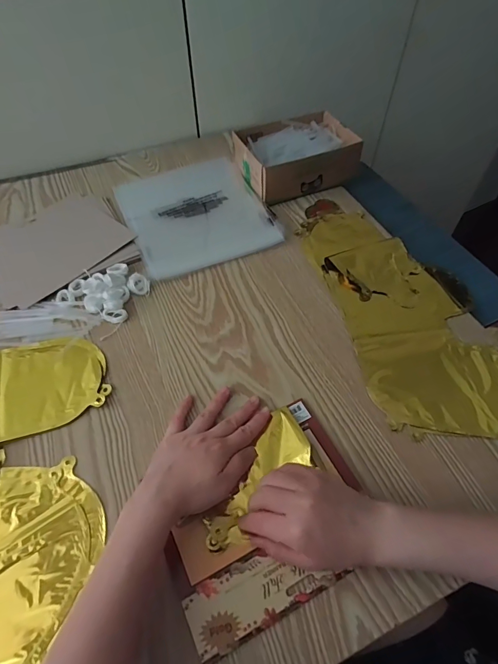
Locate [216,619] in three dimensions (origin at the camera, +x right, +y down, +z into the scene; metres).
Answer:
(-0.027, 0.241, 0.328)

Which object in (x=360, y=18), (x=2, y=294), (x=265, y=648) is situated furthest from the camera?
(x=360, y=18)

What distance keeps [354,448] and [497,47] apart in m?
1.23

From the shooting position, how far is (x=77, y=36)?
1.968ft

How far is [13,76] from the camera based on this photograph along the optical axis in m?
0.60

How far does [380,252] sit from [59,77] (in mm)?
571

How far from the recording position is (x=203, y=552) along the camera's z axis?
358 mm

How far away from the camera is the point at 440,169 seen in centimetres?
133.5

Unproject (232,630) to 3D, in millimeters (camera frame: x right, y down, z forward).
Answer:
(-13, 246, 324)

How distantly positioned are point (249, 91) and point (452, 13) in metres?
0.64

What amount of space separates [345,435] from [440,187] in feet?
4.15

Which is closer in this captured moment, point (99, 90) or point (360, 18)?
point (99, 90)

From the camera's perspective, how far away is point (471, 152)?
4.144 ft

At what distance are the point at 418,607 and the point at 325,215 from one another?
52.3 cm

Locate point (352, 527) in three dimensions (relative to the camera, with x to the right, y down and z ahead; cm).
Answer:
(8.7, 16.4, 32.8)

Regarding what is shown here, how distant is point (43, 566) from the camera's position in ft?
1.16

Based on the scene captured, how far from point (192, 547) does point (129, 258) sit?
393 mm

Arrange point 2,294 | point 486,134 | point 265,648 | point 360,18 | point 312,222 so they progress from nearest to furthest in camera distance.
point 265,648 < point 2,294 < point 312,222 < point 360,18 < point 486,134

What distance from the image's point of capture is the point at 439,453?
0.41 m

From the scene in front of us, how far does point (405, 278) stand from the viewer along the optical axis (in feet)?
1.82

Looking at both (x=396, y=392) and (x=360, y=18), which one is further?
(x=360, y=18)

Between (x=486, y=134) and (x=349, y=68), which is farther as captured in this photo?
(x=486, y=134)

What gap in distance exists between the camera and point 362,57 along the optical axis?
0.85 meters
